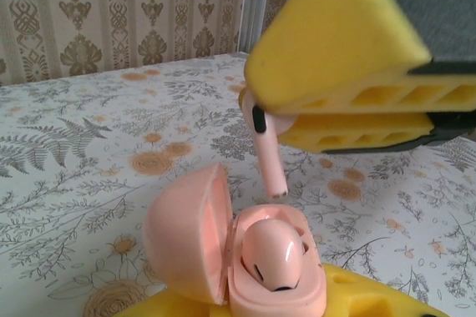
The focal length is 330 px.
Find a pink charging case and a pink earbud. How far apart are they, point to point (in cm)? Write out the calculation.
Pink charging case: at (192, 234), depth ~ 5.7 cm
Pink earbud: at (273, 247), depth ~ 6.3 cm
Gap across the image ~ 1.5 cm
Depth gap = 6.3 - 5.7 = 0.6 cm
Total distance = sqrt(gap across the image**2 + depth gap**2) = sqrt(1.5**2 + 0.6**2) = 1.6 cm
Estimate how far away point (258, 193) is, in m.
0.35
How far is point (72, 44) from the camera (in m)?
0.50
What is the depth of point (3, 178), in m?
0.29
